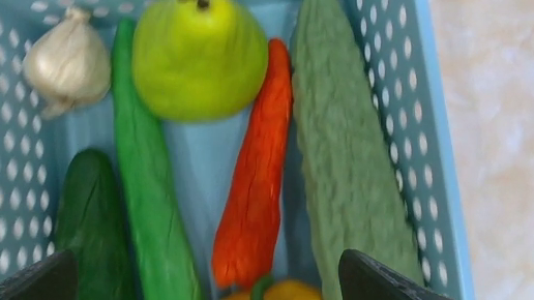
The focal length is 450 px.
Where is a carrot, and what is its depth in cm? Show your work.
Location: (247, 230)
Opposite edges: (236, 284), (286, 48)
Size in the image = √((286 - 236)² + (284 - 48)²) = 241 px
Actual size ≈ 13.6 cm
Depth = focal length · actual size / size in the image = 450 · 13.6 / 241 = 25.4 cm
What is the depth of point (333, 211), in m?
0.218
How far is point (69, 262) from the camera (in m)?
0.141
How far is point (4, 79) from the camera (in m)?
0.228
